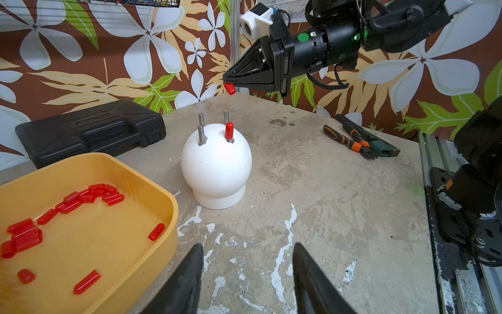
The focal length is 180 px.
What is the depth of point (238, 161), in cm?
26.5
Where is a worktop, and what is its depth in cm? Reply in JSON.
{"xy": [325, 204], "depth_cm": 31.7}
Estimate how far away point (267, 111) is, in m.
0.638
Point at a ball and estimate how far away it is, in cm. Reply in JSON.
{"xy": [217, 168], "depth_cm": 25.4}
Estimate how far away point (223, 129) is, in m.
0.275
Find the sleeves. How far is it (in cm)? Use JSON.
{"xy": [91, 196], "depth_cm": 29.5}
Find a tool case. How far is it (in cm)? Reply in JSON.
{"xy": [89, 130], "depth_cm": 36.2}
